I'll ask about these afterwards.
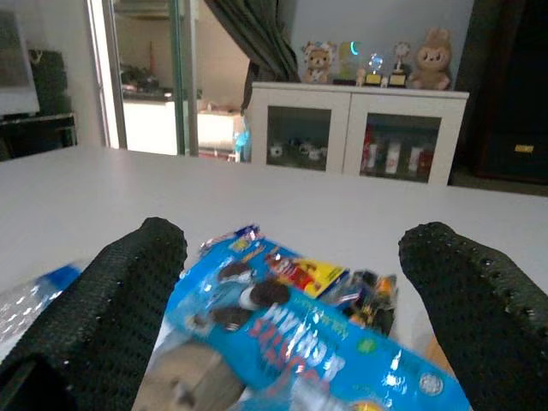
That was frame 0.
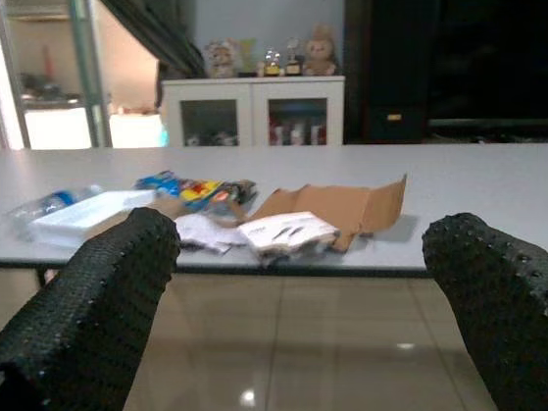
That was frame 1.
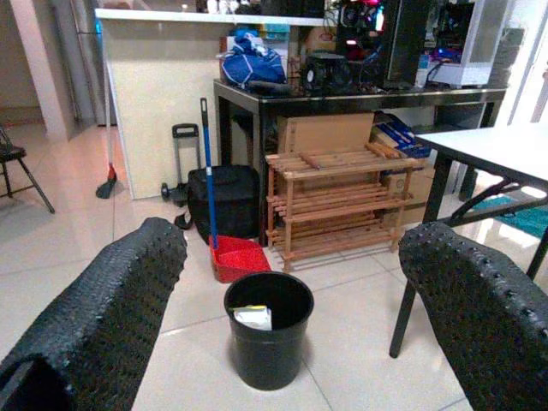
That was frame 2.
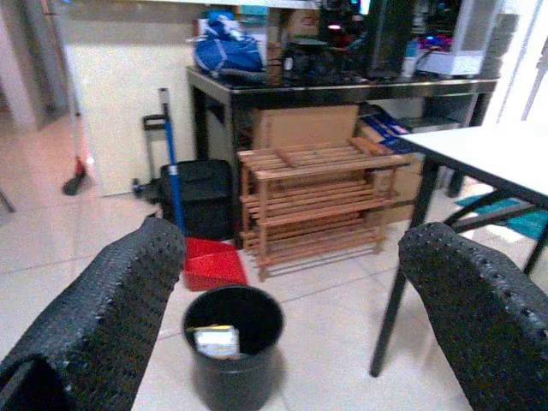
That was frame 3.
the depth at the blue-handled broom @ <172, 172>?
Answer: 111.6 cm
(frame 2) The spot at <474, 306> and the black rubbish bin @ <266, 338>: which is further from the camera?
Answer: the black rubbish bin @ <266, 338>
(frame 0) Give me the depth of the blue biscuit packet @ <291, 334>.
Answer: 20.5 cm
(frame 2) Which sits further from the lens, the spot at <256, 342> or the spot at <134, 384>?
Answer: the spot at <256, 342>
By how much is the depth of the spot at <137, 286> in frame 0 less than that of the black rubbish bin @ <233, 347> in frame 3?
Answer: 79.2 cm
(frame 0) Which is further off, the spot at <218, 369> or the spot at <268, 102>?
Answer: the spot at <268, 102>
